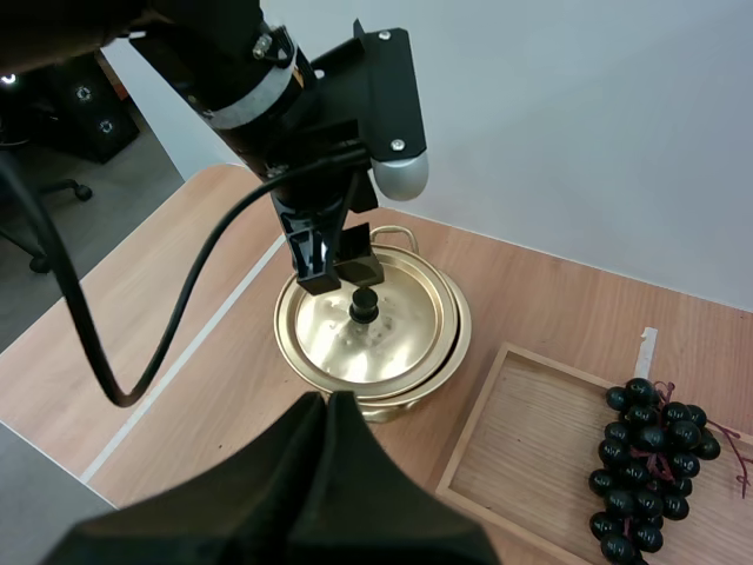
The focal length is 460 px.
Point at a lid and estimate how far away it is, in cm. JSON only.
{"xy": [344, 346], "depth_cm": 41.4}
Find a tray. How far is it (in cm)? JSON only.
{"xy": [524, 458], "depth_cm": 39.8}
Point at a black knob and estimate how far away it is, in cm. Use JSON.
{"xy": [365, 311], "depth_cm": 40.4}
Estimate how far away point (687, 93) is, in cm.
33.7
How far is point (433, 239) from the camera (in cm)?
57.7
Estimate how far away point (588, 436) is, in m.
0.402
